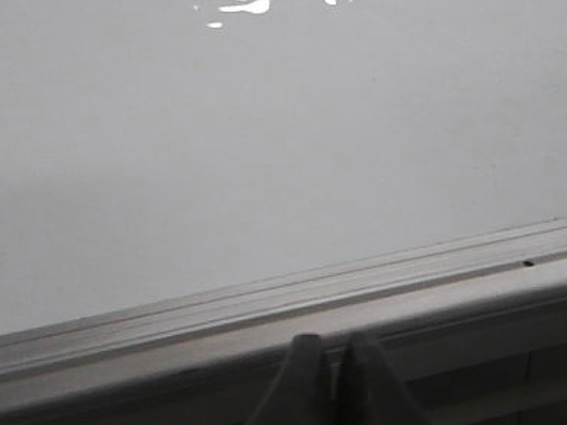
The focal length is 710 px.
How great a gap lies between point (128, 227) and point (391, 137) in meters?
0.073

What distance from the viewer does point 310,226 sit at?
0.623ft

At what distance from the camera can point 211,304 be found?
0.605 feet

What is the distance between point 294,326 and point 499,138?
0.077m

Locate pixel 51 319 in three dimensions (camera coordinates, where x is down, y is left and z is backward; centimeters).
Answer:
(2.6, 5.6, -18.2)

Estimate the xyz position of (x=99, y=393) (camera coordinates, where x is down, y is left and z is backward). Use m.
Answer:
(0.042, 0.042, -0.173)

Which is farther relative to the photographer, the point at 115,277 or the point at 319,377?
the point at 115,277

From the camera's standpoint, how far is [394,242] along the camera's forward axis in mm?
190

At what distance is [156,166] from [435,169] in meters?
0.075

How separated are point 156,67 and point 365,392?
12.4 cm

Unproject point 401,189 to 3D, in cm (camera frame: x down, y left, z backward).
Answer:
(-0.6, -3.2, -19.3)

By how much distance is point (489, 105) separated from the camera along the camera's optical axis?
0.197 meters

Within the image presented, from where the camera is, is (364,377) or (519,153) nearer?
(364,377)

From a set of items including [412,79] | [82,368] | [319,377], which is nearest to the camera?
[319,377]

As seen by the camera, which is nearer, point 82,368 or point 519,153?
point 82,368

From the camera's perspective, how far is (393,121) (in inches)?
7.66

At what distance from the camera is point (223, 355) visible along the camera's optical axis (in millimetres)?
179

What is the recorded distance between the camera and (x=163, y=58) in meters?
0.192

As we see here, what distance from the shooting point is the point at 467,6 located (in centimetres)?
19.9

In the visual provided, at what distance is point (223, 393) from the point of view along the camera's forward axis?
0.576 feet

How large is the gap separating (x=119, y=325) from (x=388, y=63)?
0.099 meters

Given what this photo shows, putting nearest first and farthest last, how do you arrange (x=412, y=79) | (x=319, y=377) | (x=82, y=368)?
1. (x=319, y=377)
2. (x=82, y=368)
3. (x=412, y=79)

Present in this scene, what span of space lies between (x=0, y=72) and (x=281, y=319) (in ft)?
0.313
